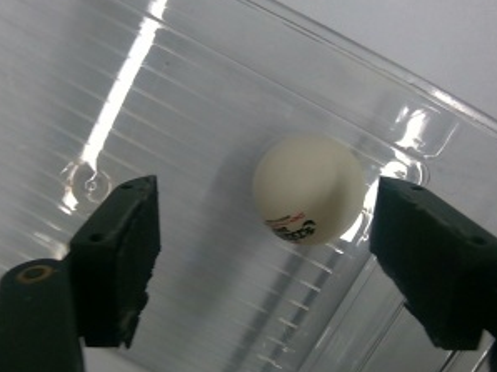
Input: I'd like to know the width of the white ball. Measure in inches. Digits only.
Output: 1.2
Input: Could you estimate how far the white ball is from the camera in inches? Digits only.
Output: 3.8
